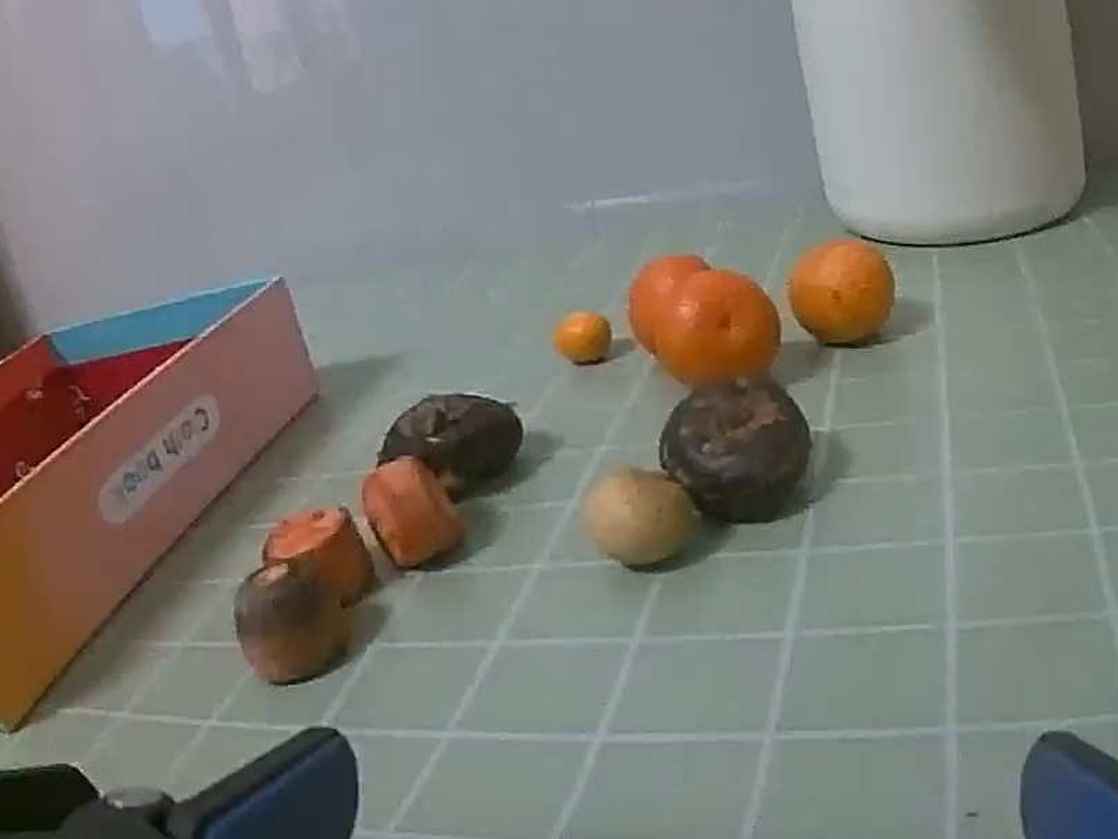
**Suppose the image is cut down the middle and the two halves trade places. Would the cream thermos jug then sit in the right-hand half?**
no

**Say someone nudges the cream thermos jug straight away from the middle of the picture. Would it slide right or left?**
right

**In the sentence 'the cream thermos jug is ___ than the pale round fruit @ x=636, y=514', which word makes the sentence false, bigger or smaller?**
smaller

